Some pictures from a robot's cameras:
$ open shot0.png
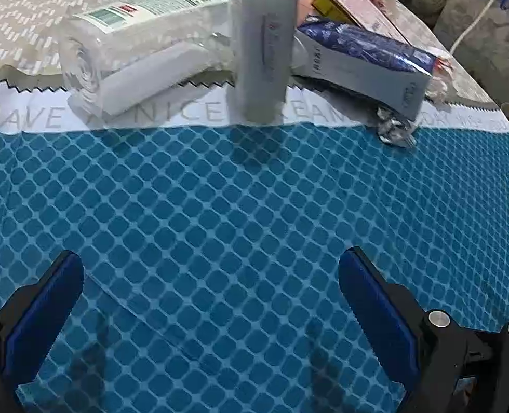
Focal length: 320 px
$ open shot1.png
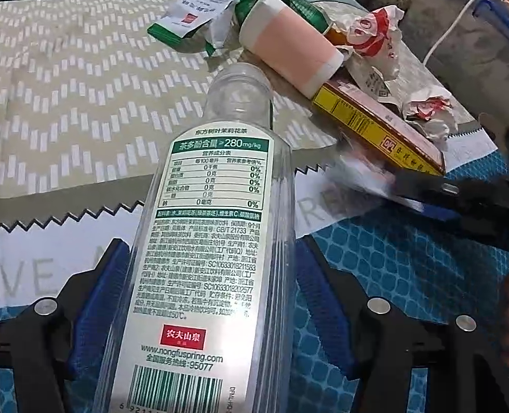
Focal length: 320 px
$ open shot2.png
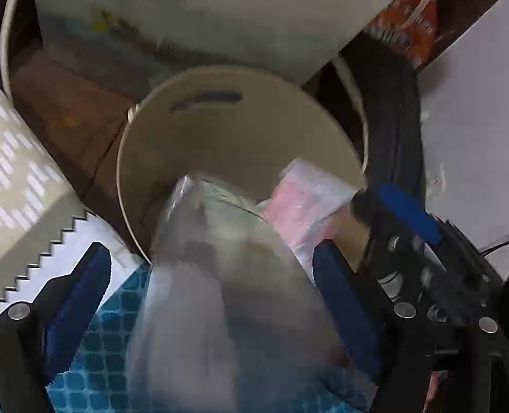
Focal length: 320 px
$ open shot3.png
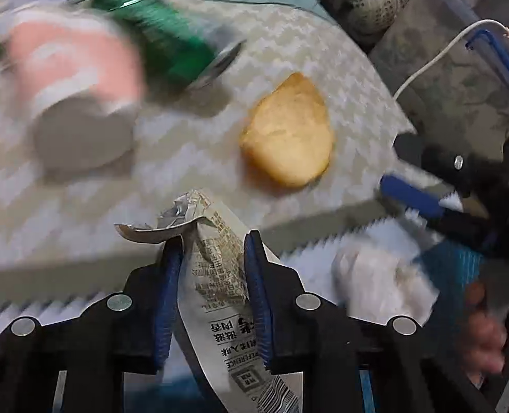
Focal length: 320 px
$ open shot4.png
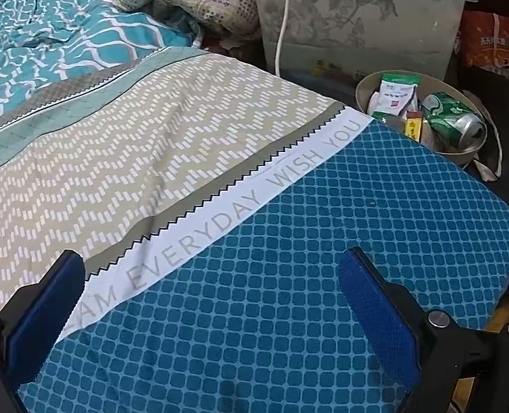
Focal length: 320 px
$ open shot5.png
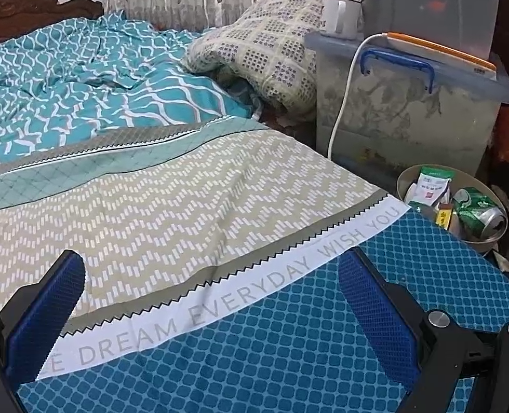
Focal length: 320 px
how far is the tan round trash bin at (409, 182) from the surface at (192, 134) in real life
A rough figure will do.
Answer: It comes to 0.43 m.
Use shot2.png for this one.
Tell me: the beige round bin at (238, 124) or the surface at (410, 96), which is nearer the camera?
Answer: The beige round bin at (238, 124), I think.
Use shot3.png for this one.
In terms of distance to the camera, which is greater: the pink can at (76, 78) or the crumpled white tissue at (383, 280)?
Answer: Looks like the crumpled white tissue.
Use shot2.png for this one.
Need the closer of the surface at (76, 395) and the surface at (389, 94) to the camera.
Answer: The surface at (76, 395), by the look of it.
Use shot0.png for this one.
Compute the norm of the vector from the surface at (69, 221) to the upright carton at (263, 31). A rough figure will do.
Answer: roughly 0.15 m
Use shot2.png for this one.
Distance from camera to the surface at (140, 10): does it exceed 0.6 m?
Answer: no
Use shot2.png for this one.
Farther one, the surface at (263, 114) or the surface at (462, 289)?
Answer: Looks like the surface at (263, 114).
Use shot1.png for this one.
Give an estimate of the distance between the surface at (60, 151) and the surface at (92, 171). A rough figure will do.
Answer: It's about 0.03 m.
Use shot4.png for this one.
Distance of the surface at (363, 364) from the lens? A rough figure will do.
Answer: Depth: 0.20 m.
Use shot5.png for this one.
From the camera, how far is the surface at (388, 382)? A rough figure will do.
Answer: The surface at (388, 382) sits about 0.23 m away.
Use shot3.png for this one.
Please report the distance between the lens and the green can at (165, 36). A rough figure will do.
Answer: Somewhere near 0.16 m.
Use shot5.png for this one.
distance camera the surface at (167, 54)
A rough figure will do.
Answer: I'd say 1.06 m.
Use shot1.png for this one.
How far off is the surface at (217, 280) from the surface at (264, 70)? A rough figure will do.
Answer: My estimate is 0.23 m.
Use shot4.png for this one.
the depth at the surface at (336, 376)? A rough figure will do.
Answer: Maybe 0.20 m.
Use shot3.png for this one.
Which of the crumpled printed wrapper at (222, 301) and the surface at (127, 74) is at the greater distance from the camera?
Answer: The surface at (127, 74) is the farther one.
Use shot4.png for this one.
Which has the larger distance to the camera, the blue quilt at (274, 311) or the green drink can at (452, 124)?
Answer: The green drink can is more distant.
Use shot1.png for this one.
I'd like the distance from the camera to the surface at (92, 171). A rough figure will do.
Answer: Estimated at 0.17 m.
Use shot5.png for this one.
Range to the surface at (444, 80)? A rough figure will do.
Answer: About 0.47 m from the camera.
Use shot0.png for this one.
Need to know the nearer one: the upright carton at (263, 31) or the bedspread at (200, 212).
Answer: Pretty sure it's the upright carton.
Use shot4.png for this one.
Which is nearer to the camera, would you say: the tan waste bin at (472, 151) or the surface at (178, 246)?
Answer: The surface at (178, 246) is closer to the camera.
